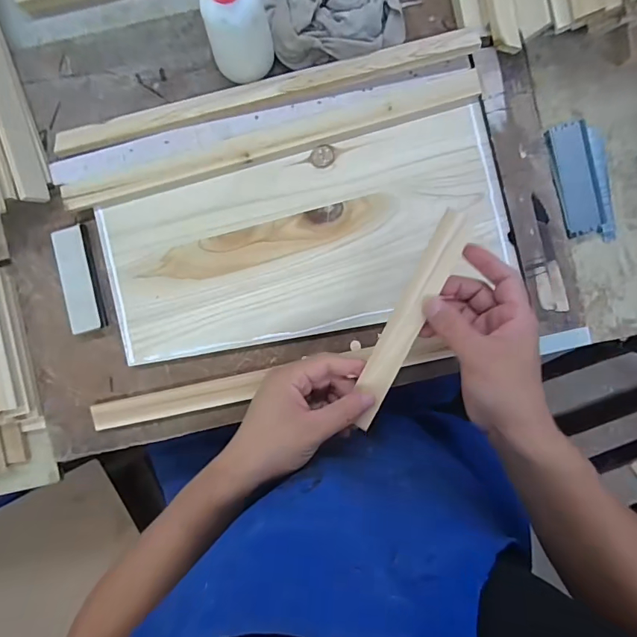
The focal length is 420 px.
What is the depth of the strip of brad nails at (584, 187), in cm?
45.7
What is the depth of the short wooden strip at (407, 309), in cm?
36.1
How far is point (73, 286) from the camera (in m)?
0.439
